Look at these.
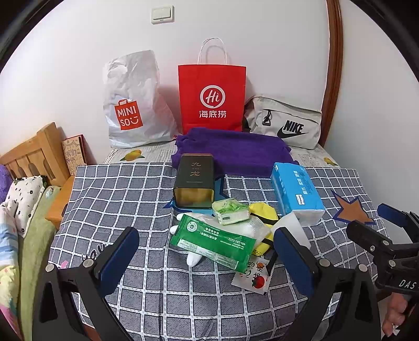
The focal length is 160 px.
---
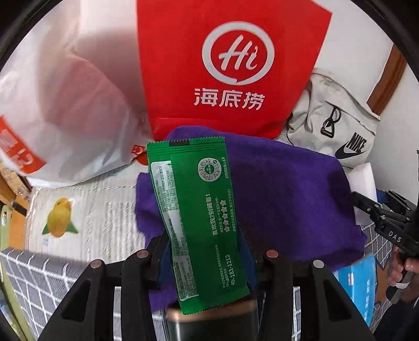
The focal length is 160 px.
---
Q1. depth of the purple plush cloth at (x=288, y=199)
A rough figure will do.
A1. 23 centimetres

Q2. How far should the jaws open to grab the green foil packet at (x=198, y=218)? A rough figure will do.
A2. 5 centimetres

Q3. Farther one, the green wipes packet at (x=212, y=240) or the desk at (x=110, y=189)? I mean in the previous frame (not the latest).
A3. the desk

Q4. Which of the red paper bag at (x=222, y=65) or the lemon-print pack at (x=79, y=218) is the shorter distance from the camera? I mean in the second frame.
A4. the red paper bag

